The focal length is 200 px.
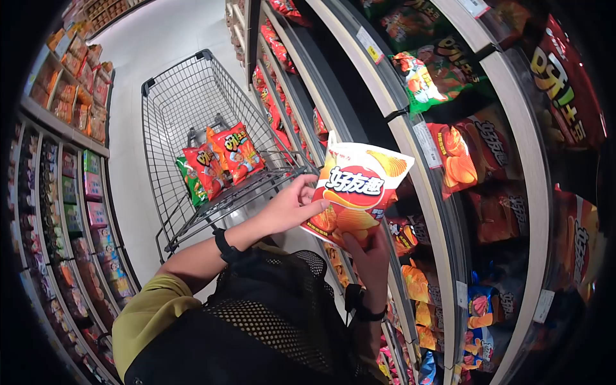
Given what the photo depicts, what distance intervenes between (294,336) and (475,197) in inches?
19.61

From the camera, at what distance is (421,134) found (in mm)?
344

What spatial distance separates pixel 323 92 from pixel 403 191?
423 millimetres

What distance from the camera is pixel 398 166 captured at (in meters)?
0.312

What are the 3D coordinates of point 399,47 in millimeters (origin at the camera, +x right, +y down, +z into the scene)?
(219, -342, 361)

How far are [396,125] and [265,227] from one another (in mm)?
319

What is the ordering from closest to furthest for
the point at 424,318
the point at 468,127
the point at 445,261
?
the point at 468,127, the point at 445,261, the point at 424,318

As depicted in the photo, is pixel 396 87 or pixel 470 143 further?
pixel 396 87

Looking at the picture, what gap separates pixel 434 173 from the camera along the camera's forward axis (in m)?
0.356

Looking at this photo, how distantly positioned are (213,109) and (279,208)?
0.845 metres

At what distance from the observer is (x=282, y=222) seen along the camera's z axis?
33.3 centimetres

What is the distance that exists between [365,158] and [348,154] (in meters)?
0.030

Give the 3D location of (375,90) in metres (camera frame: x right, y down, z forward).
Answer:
(0.140, -0.207, 0.370)

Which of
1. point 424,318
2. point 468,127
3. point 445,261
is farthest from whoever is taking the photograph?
point 424,318

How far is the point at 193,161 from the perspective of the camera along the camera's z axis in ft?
2.171

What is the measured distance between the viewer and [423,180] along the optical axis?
0.354m

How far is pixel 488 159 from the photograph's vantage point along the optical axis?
0.867ft

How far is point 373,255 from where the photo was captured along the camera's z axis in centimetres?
33.3

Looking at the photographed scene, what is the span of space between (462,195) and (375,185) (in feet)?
0.911

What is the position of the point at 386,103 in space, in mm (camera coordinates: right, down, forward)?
(157, -172, 362)

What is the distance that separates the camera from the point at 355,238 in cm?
35.3

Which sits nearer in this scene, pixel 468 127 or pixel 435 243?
pixel 468 127

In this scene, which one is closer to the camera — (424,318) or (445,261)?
(445,261)
